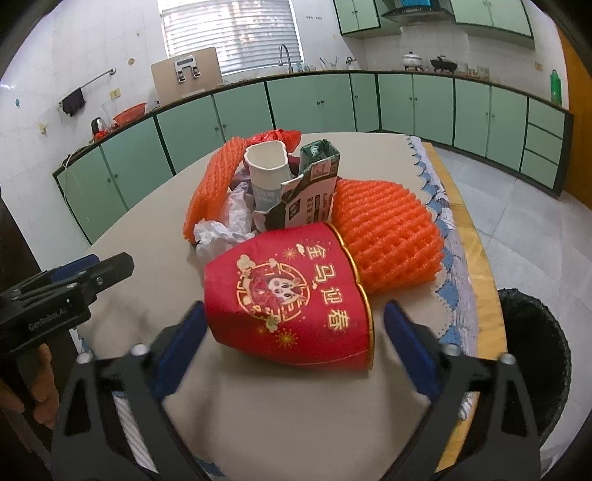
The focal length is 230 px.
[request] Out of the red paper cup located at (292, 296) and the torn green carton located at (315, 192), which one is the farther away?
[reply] the torn green carton
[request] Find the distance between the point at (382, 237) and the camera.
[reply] approximately 13.0 cm
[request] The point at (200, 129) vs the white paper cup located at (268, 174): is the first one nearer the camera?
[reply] no
